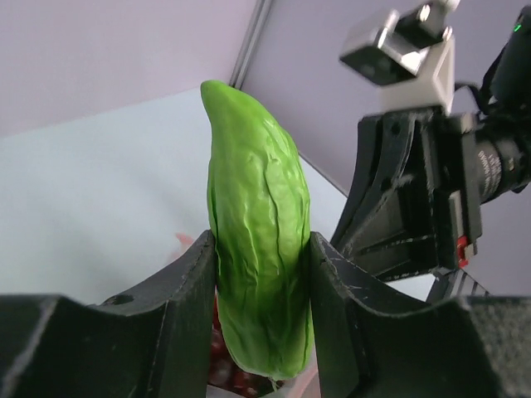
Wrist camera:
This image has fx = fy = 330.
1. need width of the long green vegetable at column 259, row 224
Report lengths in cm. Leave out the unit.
4.0
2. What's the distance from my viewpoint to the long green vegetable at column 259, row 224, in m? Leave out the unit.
0.127
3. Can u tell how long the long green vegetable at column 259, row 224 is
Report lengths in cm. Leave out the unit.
12.2
